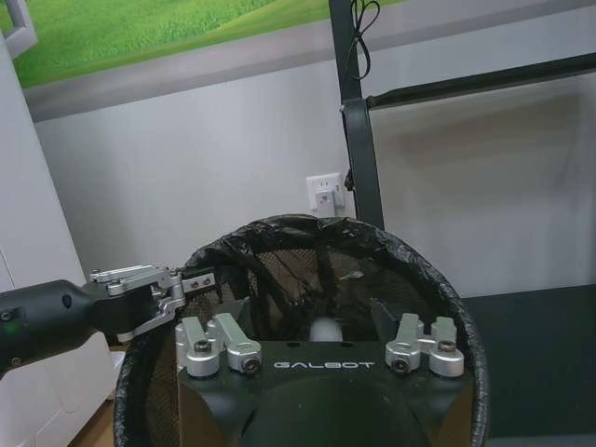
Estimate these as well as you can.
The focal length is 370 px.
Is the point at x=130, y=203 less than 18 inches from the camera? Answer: No
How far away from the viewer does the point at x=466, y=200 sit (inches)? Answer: 34.0 inches
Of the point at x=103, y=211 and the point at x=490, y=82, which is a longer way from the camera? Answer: The point at x=103, y=211
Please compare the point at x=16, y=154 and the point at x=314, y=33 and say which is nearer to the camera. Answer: The point at x=16, y=154
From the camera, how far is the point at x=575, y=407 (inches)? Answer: 21.6 inches
